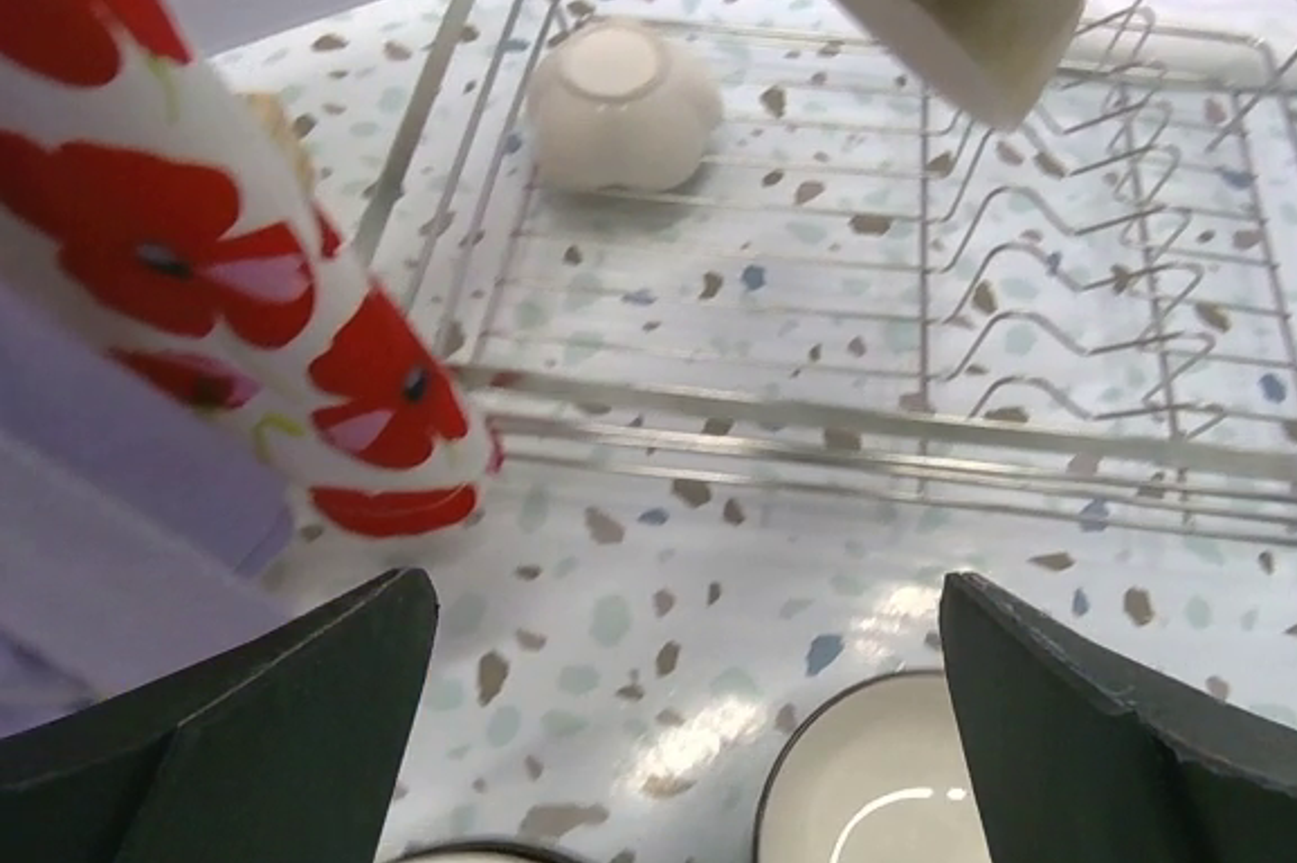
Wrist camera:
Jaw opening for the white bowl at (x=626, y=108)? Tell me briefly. Approximately 9.3 cm.
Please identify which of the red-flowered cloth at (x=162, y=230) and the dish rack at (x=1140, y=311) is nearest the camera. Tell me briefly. the red-flowered cloth
